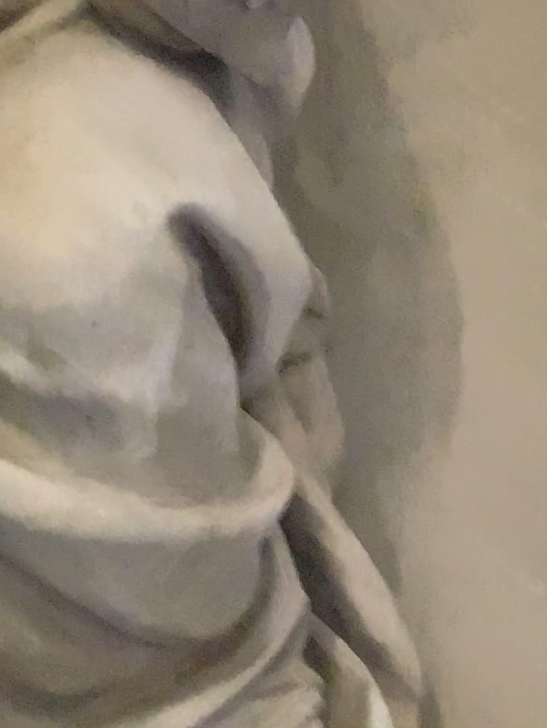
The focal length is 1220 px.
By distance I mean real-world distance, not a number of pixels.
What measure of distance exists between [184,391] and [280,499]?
327 mm

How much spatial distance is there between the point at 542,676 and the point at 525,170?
3.22ft

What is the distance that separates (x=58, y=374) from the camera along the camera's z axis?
1.42 m

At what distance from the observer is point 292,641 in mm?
1891

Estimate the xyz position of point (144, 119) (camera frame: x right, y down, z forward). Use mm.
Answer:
(-155, -296, 1527)

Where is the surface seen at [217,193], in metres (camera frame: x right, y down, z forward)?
(-0.07, -0.21, 1.55)

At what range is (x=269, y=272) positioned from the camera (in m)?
1.66

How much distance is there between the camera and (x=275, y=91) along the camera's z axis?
193 centimetres

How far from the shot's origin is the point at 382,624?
2.10m

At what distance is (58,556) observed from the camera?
148cm

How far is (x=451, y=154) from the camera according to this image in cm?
250

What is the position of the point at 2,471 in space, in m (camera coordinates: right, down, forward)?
(-0.31, 0.12, 1.42)

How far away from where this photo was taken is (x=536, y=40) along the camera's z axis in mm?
2433

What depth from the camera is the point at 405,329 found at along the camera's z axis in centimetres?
248

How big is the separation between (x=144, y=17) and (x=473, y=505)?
1.15 metres
